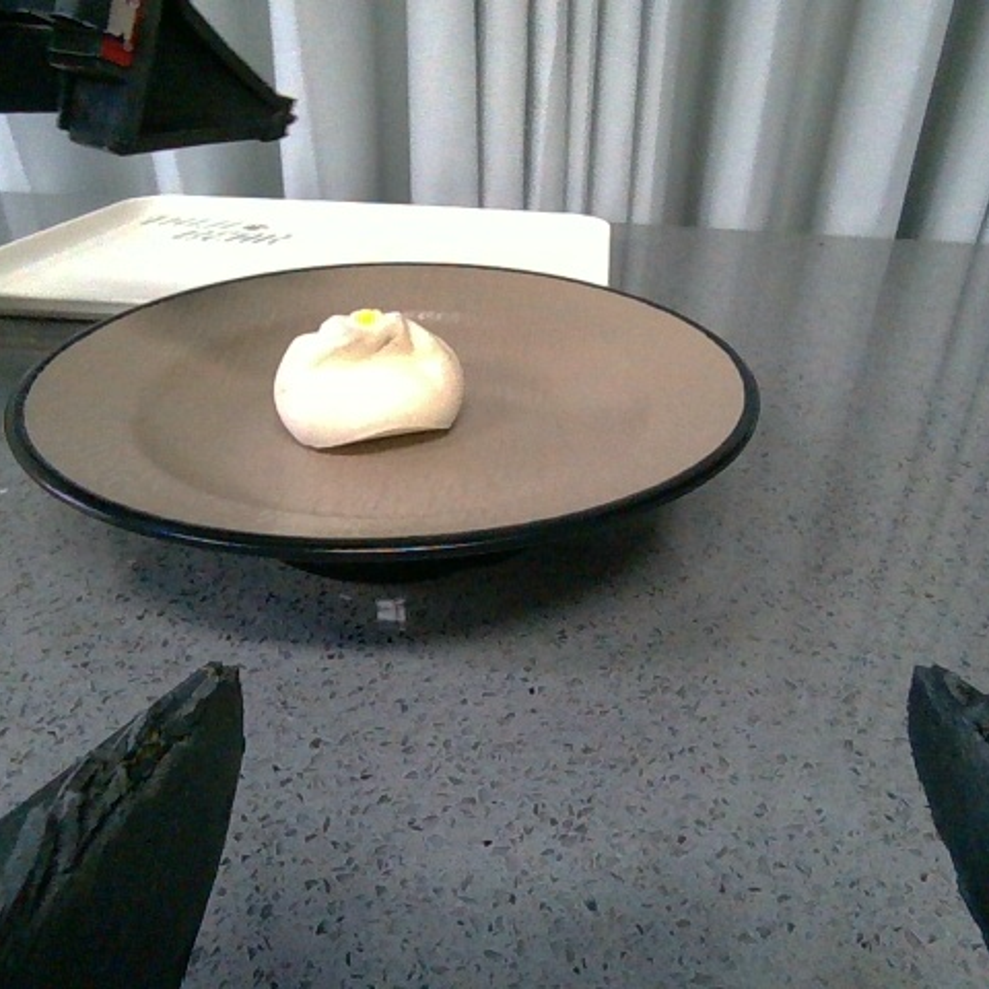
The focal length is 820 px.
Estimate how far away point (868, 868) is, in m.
0.16
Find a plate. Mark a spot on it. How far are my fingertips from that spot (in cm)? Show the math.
Where the fingertips would meet: at (555, 689), depth ≈ 10.0 cm
Plate: at (656, 394), depth ≈ 27.4 cm
Forward = object depth − fingertip depth = 27.4 − 10.0 = 17.4 cm
Right of the fingertips ≈ 4.7 cm
Down from the fingertips ≈ -5.9 cm
Distance = √(forward² + right² + down²) = √(17.4² + 4.7² + (-5.9)²) = 19.0 cm
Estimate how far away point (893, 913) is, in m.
0.15
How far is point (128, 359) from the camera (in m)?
0.27
